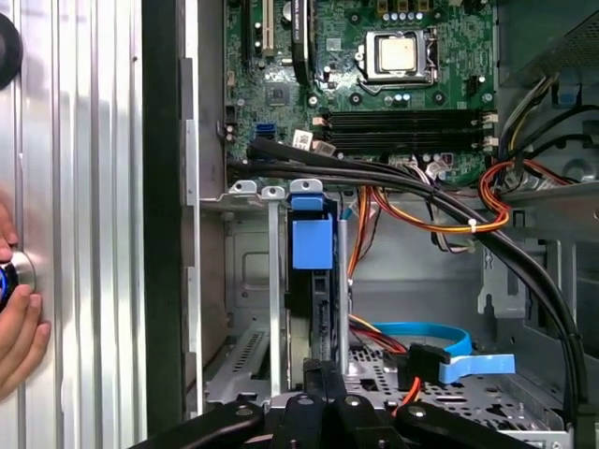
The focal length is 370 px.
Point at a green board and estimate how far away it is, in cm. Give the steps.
Location: (464, 33)
Edge pixels: (226, 80), (492, 75)
Span in the image = sqrt((492 - 226)**2 + (80 - 75)**2) = 266 px
Actual span ~ 24.0 cm
Distance = focal length * actual span / span in the image = 370 * 24.0 / 266 = 33.4 cm
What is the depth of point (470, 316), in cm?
34.6
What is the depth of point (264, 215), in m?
0.35
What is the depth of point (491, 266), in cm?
28.9
